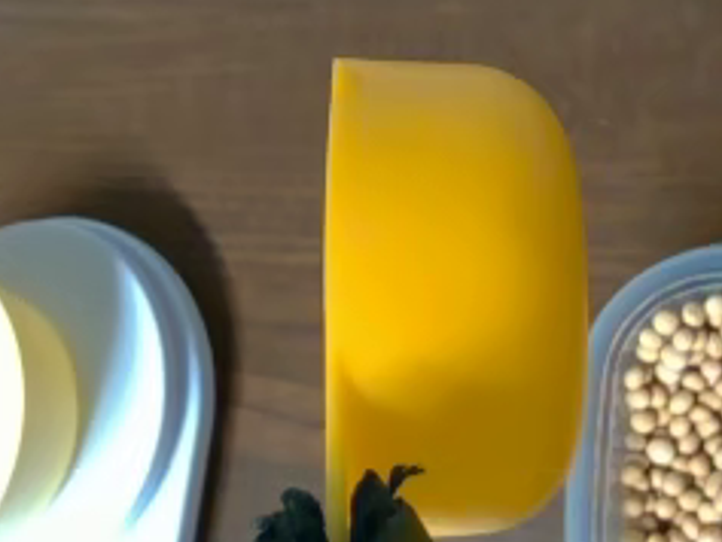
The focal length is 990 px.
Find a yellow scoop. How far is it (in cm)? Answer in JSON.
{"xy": [458, 309], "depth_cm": 10.6}
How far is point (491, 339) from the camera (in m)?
0.107
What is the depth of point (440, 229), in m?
0.108
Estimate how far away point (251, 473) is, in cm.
37.9
